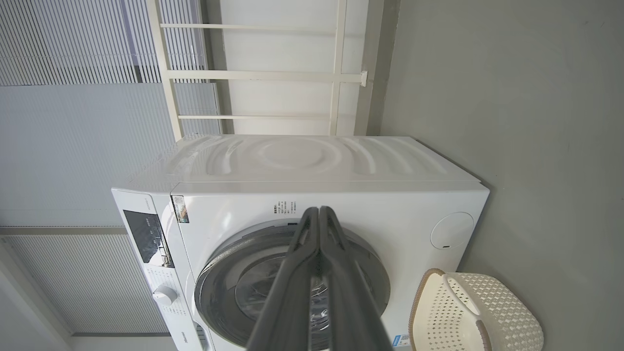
Guess how far the surface at [408, 118] is from the lens. Answer: 89.3 cm
What's the length of the vector from the surface at [234, 122] to the surface at [408, 118]? Answer: 80.3 cm
Which is at less depth: the surface at [533, 207] or the surface at [64, 145]? Answer: The surface at [533, 207]
In three-dimensional space, how far apart are the surface at [513, 240] and the surface at [533, 207]? Answer: 8.2 cm
Find the difference in distance from the camera, the surface at [234, 122] versus the surface at [558, 69]. Answer: 81.3 cm
Can you tell how far the surface at [114, 307] is from the camera? Answer: 171.1 cm
How far does the surface at [513, 240] lie from the point of view of this shot? Answer: 47.3 cm
